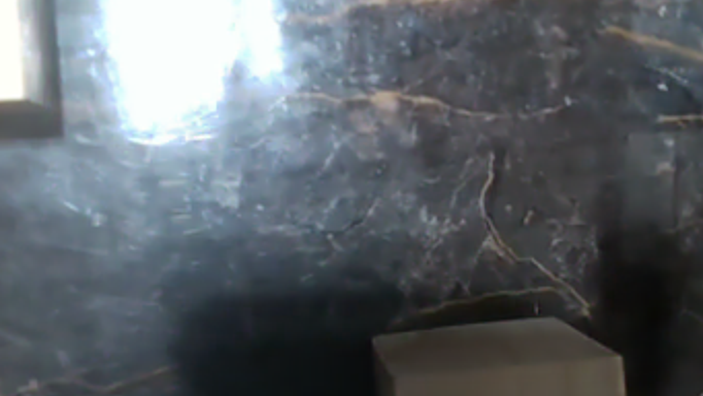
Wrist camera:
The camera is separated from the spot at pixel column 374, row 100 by 9.6 inches.
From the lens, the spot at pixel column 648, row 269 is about 10.1 inches away.
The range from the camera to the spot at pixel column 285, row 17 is 9.4 inches.
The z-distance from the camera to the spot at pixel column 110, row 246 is 9.2 inches.
